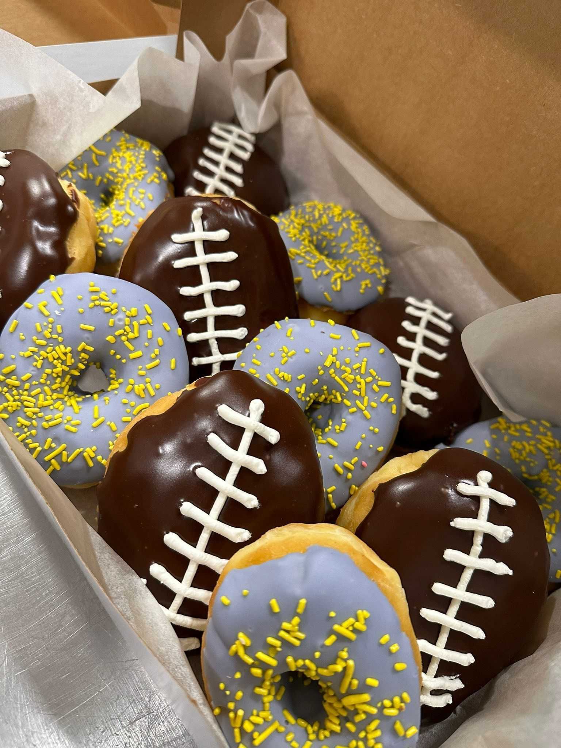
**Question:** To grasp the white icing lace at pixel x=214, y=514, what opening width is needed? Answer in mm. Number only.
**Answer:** 27

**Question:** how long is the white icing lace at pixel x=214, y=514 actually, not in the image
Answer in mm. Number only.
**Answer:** 93

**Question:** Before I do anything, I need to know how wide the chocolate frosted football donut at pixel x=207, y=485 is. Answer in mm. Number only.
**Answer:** 86

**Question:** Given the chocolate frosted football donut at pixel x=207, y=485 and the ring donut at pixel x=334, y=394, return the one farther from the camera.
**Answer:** ring donut

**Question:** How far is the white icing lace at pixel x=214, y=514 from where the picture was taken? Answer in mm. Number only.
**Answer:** 321

